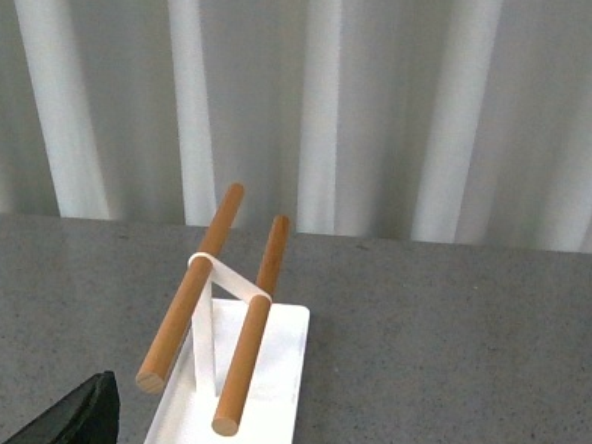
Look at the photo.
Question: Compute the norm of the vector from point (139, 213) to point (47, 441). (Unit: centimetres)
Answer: The distance is about 70.6 centimetres.

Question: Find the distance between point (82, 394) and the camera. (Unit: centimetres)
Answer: That's 8.8 centimetres.

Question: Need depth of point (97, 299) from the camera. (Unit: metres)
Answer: 0.595 metres.

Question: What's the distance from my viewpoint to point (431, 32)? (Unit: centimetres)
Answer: Looks like 62.5 centimetres.

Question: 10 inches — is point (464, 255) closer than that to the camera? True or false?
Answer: False

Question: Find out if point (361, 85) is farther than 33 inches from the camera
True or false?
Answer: False

